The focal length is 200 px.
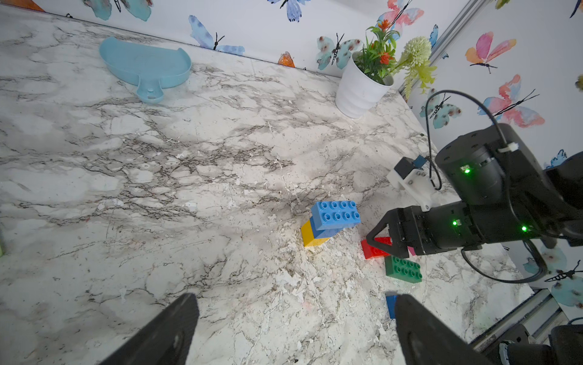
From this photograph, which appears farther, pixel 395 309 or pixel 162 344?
pixel 395 309

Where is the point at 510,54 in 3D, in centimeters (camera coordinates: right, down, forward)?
(60.0, -34.4, 56.6)

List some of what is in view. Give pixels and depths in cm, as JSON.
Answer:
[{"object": "green brick", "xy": [404, 268], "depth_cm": 36.2}, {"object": "red brick", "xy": [372, 251], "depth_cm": 35.9}]

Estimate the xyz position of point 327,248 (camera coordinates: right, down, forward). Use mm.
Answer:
(58, 101, 353)

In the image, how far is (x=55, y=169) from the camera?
270 mm

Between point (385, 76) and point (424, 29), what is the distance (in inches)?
13.12

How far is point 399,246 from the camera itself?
0.288 metres

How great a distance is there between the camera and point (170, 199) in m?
0.303

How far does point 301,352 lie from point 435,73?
905 millimetres

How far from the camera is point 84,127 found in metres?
0.309

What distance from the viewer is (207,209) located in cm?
31.5

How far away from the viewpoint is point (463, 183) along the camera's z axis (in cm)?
20.9

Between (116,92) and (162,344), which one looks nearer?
(162,344)

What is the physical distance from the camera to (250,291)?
28.2 centimetres

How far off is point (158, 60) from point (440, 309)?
0.719 metres

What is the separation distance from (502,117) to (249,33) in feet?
2.447

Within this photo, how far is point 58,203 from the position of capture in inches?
10.01

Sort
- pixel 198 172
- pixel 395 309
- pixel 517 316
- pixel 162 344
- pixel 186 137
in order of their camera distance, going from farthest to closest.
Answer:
1. pixel 517 316
2. pixel 186 137
3. pixel 198 172
4. pixel 395 309
5. pixel 162 344
